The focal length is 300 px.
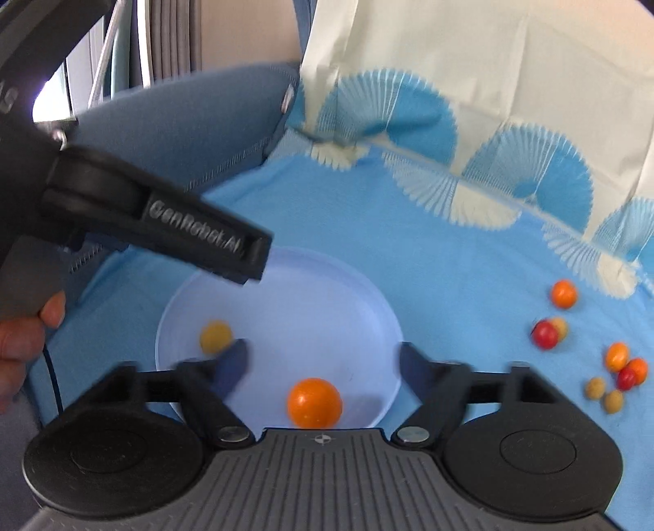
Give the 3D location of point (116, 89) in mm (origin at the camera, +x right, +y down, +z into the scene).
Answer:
(-535, -477, 541)

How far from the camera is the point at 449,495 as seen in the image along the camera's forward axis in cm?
3.9

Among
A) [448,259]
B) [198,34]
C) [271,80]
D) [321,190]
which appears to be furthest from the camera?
[198,34]

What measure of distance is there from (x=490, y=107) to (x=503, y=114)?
0.97 inches

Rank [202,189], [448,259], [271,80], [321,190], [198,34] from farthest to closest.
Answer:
[198,34] > [271,80] > [321,190] > [202,189] > [448,259]

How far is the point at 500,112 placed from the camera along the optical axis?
0.40 metres

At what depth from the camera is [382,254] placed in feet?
1.14

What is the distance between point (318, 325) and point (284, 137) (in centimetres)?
39.8

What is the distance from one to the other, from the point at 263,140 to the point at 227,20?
0.56 meters

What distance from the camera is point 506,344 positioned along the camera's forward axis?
26.8cm

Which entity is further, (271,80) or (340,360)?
(271,80)

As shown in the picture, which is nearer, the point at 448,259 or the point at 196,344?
the point at 196,344

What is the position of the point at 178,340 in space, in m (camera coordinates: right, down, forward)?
(-0.118, 0.054, 0.224)

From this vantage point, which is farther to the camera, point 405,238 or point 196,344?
point 405,238

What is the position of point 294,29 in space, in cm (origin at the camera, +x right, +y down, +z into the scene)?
(-7.8, -62.7, 59.3)

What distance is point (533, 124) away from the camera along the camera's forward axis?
38.2cm

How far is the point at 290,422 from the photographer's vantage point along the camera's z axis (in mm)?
199

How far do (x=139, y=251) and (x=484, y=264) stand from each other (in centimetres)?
41.5

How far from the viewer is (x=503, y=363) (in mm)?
251

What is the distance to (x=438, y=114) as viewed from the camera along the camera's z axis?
0.44m

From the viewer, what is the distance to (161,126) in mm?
297

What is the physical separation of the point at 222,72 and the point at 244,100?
92 mm

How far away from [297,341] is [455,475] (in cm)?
21.4
